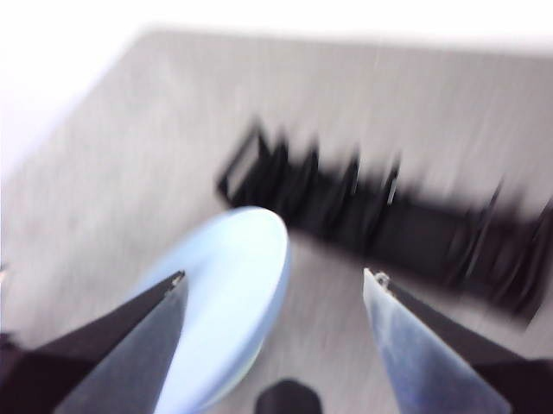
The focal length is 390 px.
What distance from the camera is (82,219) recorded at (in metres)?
0.697

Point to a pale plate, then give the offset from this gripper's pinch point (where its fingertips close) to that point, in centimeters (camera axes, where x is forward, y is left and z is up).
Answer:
(234, 294), offset (23.0, 4.5, -5.7)

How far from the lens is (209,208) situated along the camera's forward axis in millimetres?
628

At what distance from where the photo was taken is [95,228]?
67.6 centimetres

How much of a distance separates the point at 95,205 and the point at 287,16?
513 millimetres

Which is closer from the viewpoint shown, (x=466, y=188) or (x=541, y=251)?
(x=541, y=251)

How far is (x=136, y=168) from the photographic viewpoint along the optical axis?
0.728 m

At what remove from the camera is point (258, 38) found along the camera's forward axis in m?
0.822

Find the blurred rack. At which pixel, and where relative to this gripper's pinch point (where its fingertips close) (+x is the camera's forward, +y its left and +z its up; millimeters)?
(389,216), offset (381, -140, 11)

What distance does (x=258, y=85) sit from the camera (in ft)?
2.460

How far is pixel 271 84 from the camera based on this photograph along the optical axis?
741 millimetres

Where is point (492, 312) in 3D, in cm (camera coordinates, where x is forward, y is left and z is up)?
(42.8, -22.8, -11.7)

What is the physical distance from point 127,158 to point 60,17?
1.148 feet

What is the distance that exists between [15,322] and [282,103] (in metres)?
0.568

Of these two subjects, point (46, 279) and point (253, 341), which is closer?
point (253, 341)

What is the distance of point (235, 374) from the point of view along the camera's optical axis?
12.27 inches

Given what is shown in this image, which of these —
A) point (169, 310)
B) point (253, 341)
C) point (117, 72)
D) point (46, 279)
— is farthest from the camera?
point (117, 72)

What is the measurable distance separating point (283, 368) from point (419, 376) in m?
0.394

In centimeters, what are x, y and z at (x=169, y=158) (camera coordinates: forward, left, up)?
(71.8, 20.9, 8.8)
